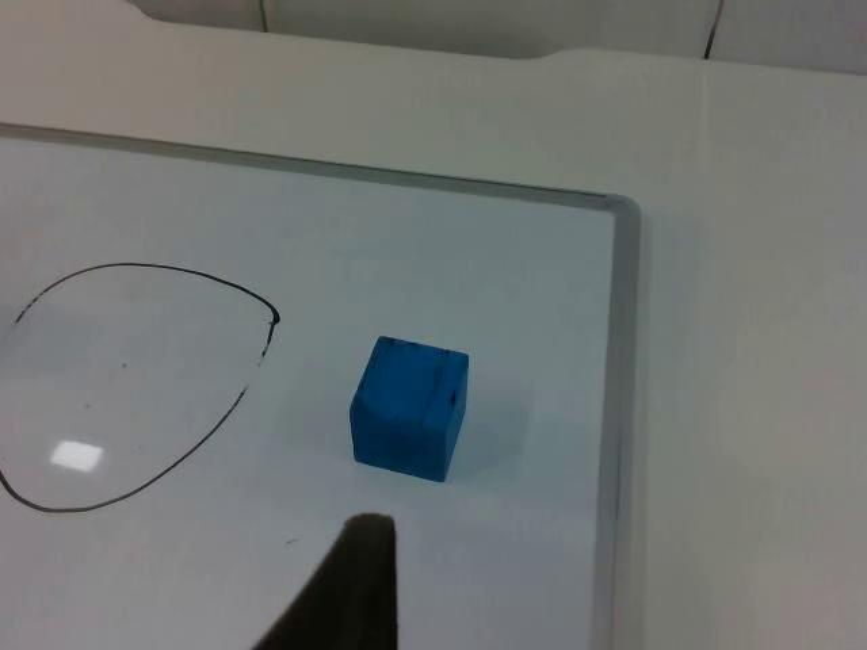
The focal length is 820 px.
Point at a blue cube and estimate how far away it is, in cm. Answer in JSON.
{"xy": [409, 408], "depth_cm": 39.2}
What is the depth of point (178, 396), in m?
0.460
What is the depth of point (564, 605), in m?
0.381
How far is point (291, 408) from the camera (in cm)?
45.4
